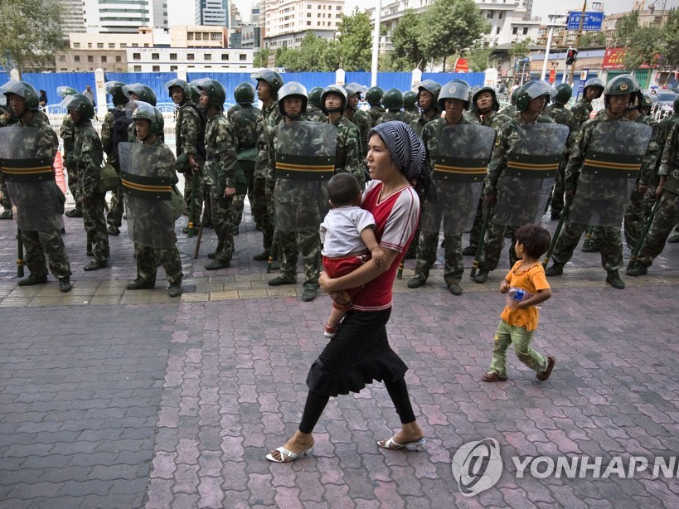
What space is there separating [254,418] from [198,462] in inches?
19.9

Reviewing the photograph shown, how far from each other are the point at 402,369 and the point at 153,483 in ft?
4.89

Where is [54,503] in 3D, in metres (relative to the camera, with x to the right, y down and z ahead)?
(-1.47, 1.28, 2.56)

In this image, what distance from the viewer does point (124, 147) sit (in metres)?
4.91

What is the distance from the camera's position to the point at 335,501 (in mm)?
2657

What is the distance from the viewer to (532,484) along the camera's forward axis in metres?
2.84

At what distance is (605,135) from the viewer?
18.2 feet

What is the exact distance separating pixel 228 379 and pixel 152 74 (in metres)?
27.6

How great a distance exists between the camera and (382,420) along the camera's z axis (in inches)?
132

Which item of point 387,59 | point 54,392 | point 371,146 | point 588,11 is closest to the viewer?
point 371,146

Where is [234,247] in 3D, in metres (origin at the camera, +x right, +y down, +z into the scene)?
(-1.44, -0.10, 6.86)

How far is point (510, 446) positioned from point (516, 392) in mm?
672

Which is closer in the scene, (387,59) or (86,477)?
(86,477)

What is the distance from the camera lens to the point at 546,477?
9.53 ft

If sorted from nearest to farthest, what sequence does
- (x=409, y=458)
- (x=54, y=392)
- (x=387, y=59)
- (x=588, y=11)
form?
(x=409, y=458), (x=54, y=392), (x=588, y=11), (x=387, y=59)

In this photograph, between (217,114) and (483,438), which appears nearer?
(483,438)

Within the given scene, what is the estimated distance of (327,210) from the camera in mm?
5385

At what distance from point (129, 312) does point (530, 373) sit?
12.2 ft

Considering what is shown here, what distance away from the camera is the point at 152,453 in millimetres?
2950

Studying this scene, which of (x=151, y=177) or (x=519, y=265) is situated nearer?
(x=519, y=265)

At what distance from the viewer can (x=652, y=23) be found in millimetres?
29225

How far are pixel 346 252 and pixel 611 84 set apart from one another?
177 inches

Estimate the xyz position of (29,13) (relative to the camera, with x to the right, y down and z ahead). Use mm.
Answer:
(-21927, -17027, 35104)
